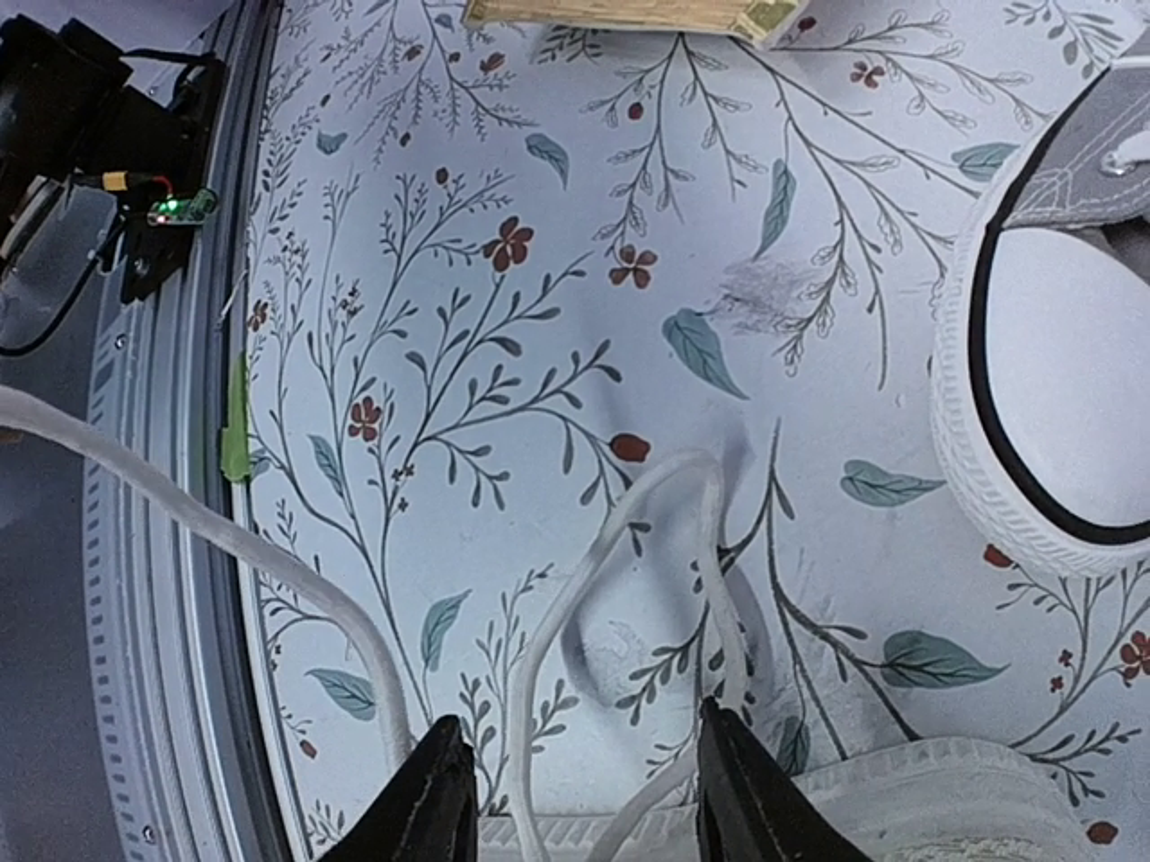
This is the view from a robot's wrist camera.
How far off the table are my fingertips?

2.3 inches

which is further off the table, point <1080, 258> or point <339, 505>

point <1080, 258>

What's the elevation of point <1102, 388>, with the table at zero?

1.7 inches

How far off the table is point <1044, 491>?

1.6 inches

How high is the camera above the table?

6.1 inches

